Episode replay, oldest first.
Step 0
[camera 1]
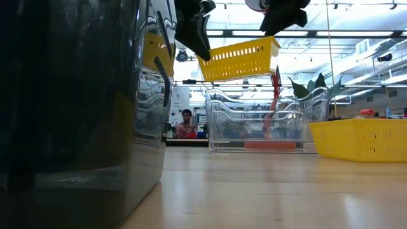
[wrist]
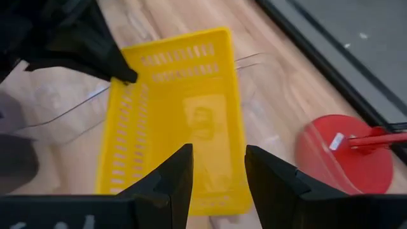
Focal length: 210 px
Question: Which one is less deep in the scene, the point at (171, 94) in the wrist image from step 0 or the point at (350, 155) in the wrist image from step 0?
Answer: the point at (171, 94) in the wrist image from step 0

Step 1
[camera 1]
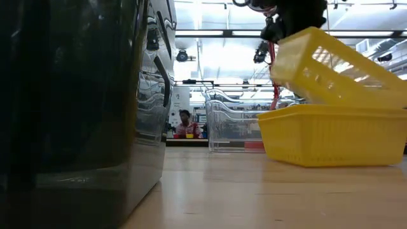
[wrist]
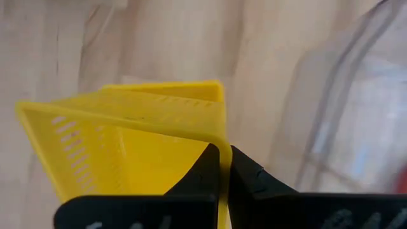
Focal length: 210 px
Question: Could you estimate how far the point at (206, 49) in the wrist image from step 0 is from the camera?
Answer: 21.2 centimetres, roughly.

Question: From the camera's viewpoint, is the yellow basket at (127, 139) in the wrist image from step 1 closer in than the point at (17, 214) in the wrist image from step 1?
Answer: yep

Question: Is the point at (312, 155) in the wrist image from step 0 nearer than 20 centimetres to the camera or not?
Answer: nope

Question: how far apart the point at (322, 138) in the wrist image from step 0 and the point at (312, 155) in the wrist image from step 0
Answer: ~3.4 centimetres

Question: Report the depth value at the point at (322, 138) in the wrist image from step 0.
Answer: Around 34.5 centimetres.

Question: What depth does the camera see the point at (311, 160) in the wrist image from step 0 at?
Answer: Depth: 33.9 centimetres.

